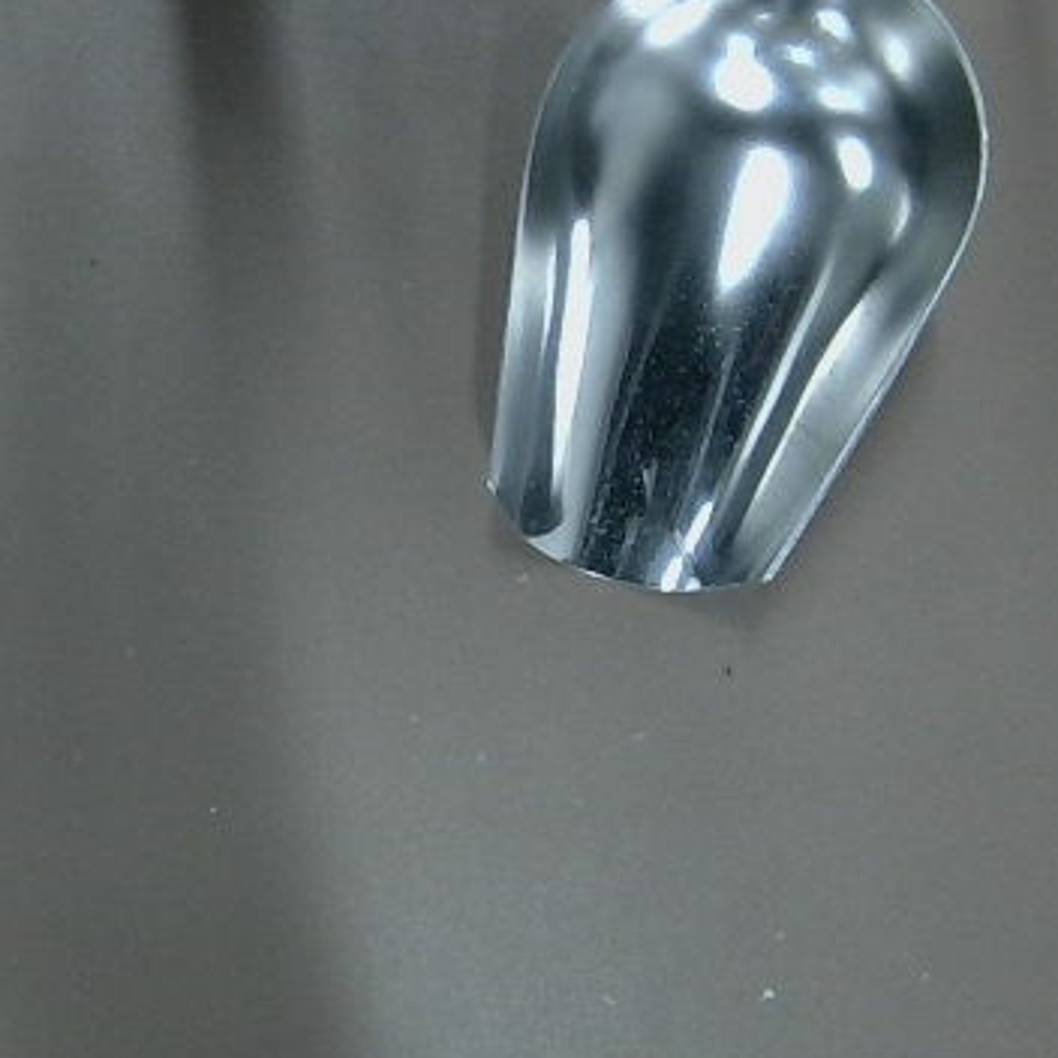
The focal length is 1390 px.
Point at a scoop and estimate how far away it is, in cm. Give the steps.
Pixel: (743, 262)
Edge pixels: (541, 109), (976, 218)
Span in pixels = √((976 − 541)² + (218 − 109)²) = 448 px
Physical span ≈ 10.0 cm
Distance from the camera = focal length × physical span / span in pixels = 1390 × 10.0 / 448 = 31.0 cm
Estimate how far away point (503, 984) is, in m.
0.34
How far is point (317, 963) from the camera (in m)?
0.34
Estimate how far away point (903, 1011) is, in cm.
34.0
